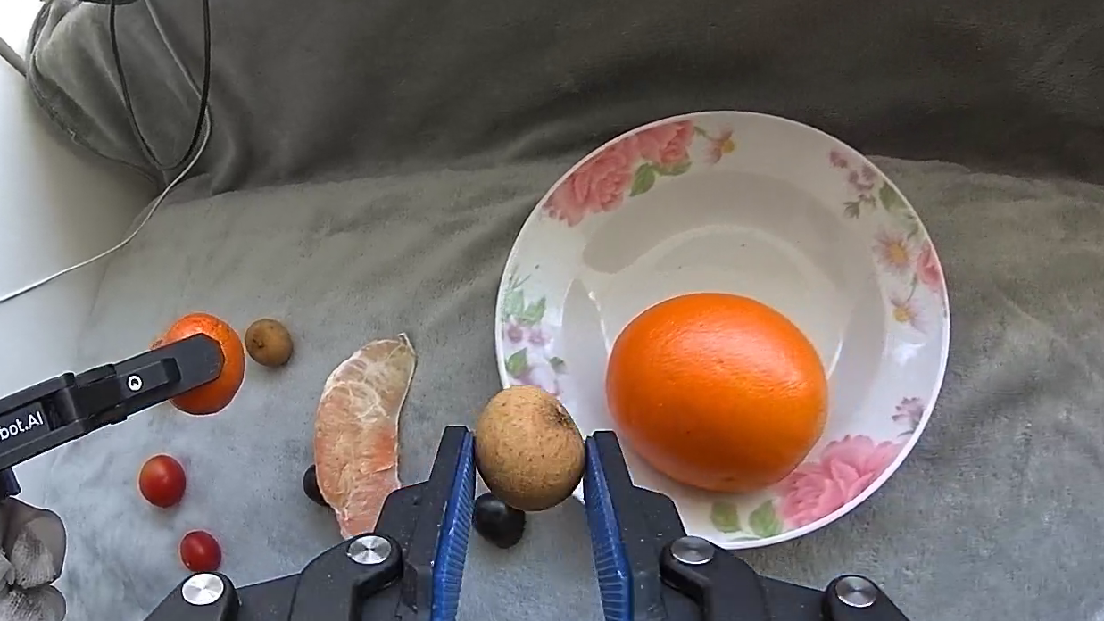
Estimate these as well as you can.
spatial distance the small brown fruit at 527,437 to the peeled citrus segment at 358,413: 143 mm
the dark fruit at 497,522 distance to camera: 202 mm
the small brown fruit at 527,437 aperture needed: 23 mm
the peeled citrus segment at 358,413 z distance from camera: 234 mm
